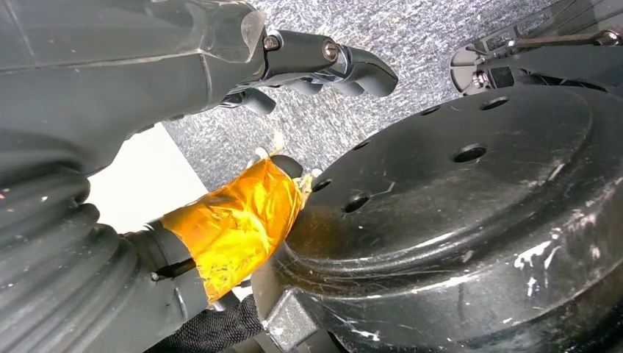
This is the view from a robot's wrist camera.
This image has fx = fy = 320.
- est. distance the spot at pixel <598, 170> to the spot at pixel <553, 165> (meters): 0.008
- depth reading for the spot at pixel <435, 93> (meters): 0.585
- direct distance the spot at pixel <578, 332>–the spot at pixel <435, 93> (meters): 0.577
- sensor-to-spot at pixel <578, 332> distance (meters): 0.068
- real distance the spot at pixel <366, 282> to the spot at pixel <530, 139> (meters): 0.052
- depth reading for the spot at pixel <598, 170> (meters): 0.064
